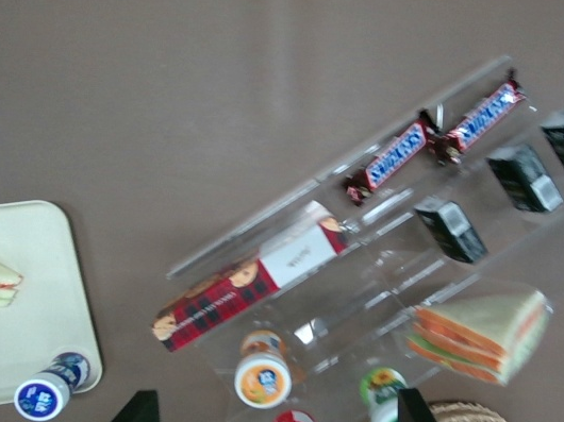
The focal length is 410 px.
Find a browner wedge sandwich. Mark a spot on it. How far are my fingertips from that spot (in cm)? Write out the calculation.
Where the fingertips would meet: pixel (282, 393), depth ≈ 15.5 cm
Browner wedge sandwich: pixel (480, 333), depth ≈ 34.6 cm
Ahead = object depth - fingertip depth = 34.6 - 15.5 = 19.1 cm
Right of the fingertips ≈ 15.6 cm
Down from the fingertips ≈ 1.5 cm
Straight-line distance = √(ahead² + right² + down²) = √(19.1² + 15.6² + 1.5²) = 24.7 cm
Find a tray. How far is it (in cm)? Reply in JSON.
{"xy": [27, 315], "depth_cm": 54.5}
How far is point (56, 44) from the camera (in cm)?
49.0
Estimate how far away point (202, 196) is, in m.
0.538
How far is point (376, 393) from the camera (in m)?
0.403
